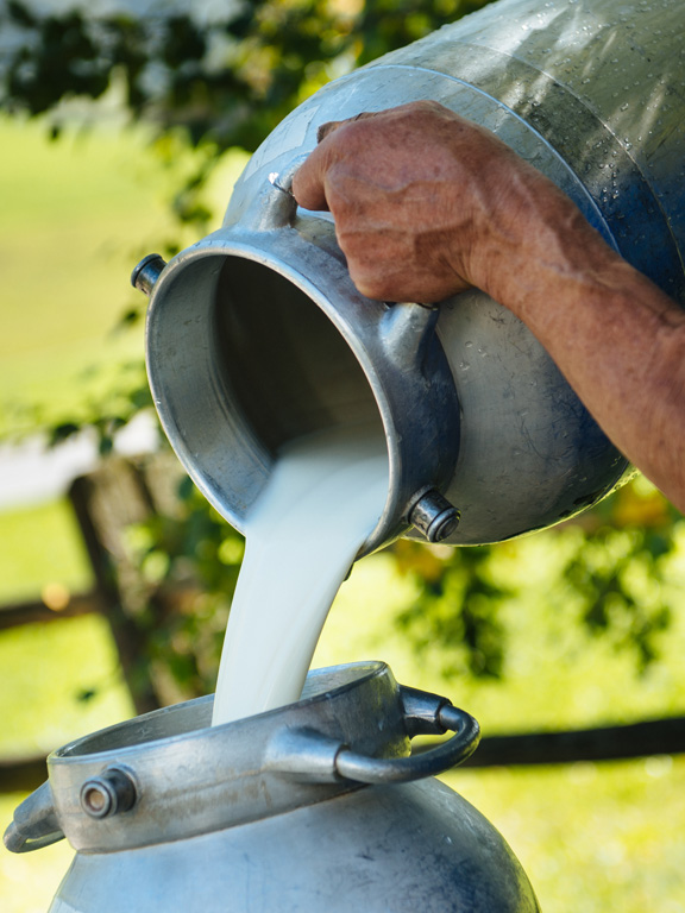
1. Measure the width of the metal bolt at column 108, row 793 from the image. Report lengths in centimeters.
Around 2.9 centimetres, I'd say.
